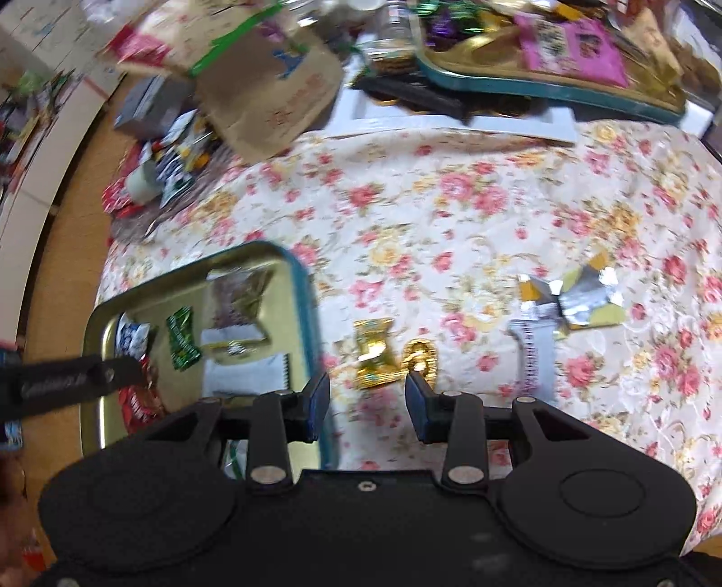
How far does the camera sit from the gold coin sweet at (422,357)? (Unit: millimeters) 221
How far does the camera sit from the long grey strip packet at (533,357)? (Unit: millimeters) 199
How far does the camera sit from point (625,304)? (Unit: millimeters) 199
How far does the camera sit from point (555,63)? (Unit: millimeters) 212
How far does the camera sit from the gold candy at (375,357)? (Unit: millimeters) 231
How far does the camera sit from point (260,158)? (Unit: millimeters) 309
